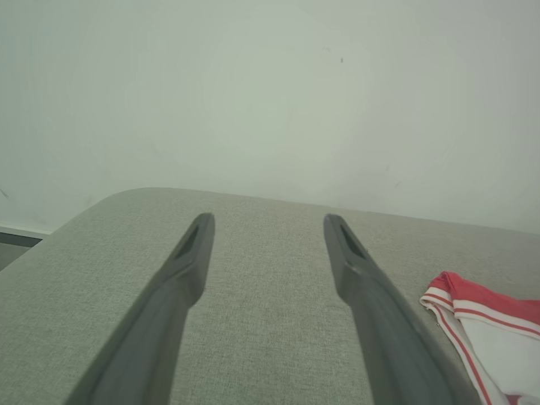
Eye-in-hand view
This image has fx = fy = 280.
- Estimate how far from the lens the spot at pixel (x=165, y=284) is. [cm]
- 7.4 cm or so.
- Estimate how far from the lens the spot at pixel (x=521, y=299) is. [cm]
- 28.4 cm or so.
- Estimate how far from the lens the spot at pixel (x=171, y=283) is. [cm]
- 7.5 cm or so.
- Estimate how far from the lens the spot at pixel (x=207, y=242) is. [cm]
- 9.5 cm or so.
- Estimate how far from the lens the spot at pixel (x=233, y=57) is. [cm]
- 56.9 cm or so.
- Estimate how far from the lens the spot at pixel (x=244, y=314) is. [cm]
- 25.0 cm or so.
